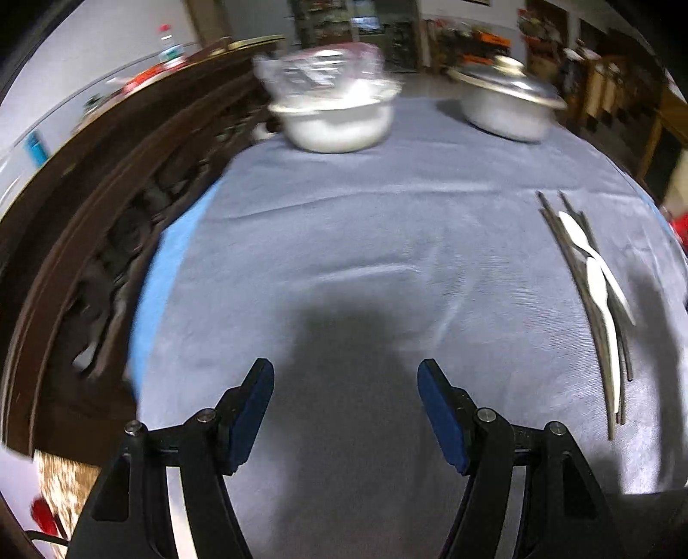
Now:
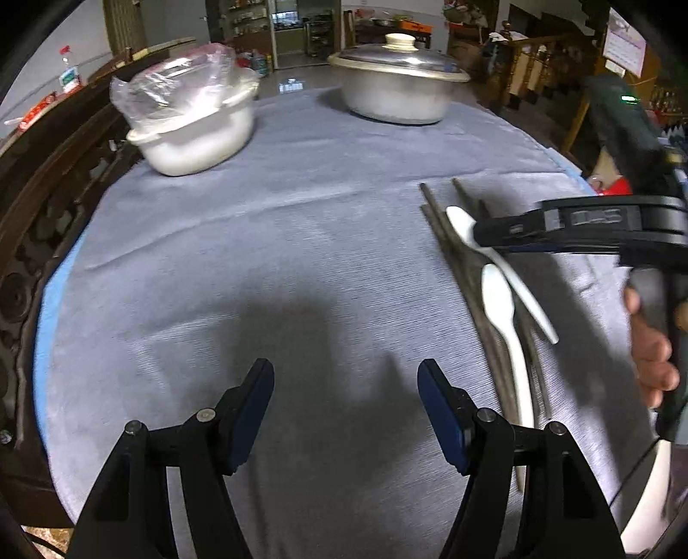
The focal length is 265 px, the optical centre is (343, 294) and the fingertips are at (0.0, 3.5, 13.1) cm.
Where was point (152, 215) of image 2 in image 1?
[301, 181]
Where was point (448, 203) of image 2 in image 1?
[559, 210]
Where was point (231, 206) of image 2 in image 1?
[386, 184]
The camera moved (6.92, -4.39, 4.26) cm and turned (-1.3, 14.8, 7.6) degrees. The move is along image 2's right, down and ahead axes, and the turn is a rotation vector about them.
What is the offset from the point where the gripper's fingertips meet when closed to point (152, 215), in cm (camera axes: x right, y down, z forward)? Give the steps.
Same point in image 1: (301, 181)
Lens distortion: too large to triangulate
Depth ≈ 22.8 cm
Right of the camera ≈ -21.3 cm
Down from the camera ≈ -8.9 cm
From the fingertips = (right, down, depth) - fingertips = (-21.3, -8.9, 22.8) - (0.0, 3.5, 13.1) = (-21.3, -12.4, 9.7) cm
Between the fingers? no
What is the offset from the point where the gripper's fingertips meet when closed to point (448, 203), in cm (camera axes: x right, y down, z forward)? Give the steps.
Same point in image 1: (559, 210)
Lens distortion: too large to triangulate
Depth ≈ 23.0 cm
Right of the camera ≈ 10.2 cm
Down from the camera ≈ -8.9 cm
From the fingertips = (right, down, depth) - fingertips = (10.2, -8.9, 23.0) - (0.0, 3.5, 13.1) = (10.2, -12.4, 9.9) cm
Between the fingers? no
